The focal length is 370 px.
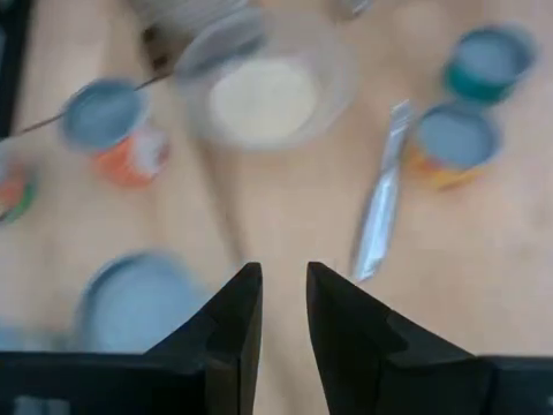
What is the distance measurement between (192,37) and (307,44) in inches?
4.72

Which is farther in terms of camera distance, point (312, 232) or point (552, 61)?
point (552, 61)

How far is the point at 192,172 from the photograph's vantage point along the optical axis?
305 mm

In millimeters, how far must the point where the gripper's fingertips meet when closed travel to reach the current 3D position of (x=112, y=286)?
119

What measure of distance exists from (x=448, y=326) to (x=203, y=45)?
32.3 cm

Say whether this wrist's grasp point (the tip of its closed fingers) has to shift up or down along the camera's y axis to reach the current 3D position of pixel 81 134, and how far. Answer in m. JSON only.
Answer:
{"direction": "up", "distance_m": 0.075}

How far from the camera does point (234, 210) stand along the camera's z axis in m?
0.337

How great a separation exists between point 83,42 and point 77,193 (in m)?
0.254

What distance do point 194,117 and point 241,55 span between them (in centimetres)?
9.7

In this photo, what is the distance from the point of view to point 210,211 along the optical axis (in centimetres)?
28.8

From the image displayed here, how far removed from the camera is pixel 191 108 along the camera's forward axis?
34.1 cm

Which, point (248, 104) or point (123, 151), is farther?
point (248, 104)

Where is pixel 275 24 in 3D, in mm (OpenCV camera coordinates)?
(-1, -187, 383)

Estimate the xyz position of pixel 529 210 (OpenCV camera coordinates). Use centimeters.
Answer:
(20.6, 0.2, 32.0)

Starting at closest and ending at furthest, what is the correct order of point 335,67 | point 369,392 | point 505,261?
point 369,392, point 505,261, point 335,67

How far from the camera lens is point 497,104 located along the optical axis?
0.360 meters

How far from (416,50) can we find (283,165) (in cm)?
19.3

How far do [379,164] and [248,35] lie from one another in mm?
183

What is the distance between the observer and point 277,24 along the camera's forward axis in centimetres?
38.4

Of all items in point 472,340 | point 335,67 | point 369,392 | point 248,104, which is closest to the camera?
point 369,392

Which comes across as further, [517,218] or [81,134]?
[517,218]

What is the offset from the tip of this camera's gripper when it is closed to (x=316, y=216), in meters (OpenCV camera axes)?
(0.032, -0.013, 0.220)

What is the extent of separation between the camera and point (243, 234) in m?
0.327

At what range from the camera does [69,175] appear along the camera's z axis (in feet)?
1.029

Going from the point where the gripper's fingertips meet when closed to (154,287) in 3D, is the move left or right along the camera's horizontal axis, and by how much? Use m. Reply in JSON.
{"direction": "left", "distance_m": 0.064}

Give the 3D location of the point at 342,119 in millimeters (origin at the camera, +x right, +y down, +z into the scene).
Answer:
(64, -86, 371)

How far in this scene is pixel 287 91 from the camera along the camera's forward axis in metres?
0.375
